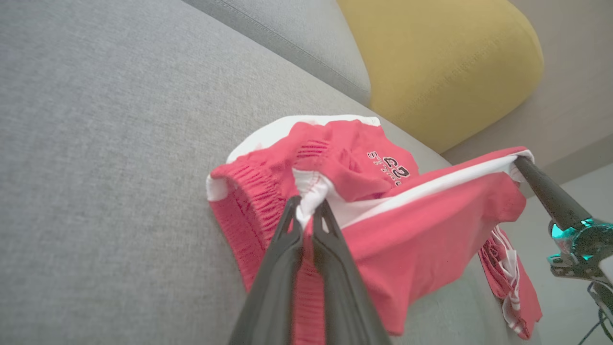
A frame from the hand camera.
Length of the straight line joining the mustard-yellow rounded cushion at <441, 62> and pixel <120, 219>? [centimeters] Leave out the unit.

67.0

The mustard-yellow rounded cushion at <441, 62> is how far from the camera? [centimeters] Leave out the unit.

54.5

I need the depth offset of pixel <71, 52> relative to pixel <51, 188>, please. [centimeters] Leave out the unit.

3.6

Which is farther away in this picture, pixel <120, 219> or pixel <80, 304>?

pixel <120, 219>

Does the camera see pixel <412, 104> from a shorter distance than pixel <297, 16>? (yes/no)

No.

